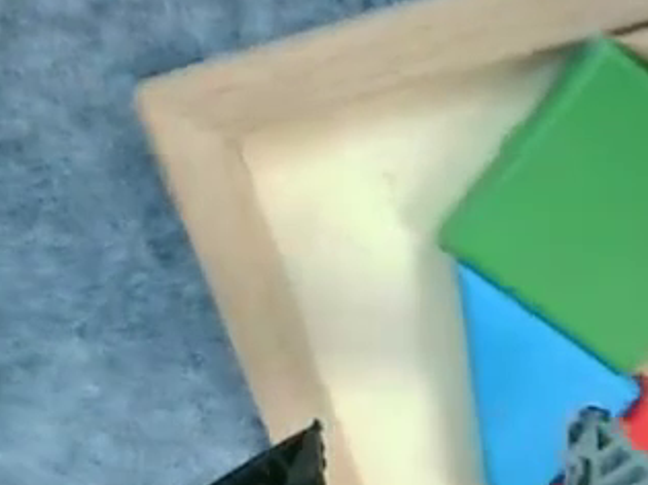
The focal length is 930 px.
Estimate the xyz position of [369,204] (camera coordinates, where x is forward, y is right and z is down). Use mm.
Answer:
(136, 7, -6)

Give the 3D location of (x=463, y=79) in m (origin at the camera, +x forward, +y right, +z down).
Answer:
(0.125, 0.019, -0.022)

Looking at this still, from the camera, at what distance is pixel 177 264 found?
0.144 m

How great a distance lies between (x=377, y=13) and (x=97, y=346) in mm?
68

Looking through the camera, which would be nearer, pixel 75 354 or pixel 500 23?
pixel 500 23

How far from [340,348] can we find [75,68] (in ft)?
0.184

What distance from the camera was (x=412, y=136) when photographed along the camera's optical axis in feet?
0.432

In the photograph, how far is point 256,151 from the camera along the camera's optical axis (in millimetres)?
133

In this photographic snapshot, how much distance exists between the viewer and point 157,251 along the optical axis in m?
0.144

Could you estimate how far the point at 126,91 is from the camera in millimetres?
136

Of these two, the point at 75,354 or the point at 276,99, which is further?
the point at 75,354

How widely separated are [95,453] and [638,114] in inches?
4.00

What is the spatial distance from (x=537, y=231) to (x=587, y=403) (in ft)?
0.097

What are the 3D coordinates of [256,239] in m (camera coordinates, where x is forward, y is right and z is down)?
(0.139, -0.010, 0.000)

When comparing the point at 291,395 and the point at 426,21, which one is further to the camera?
the point at 291,395

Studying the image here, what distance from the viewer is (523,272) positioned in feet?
0.421

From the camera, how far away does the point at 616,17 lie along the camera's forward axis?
0.391 feet

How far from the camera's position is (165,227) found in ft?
0.468

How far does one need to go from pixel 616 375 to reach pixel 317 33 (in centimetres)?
6.5

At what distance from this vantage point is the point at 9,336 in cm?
15.1

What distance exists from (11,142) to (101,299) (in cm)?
2.7
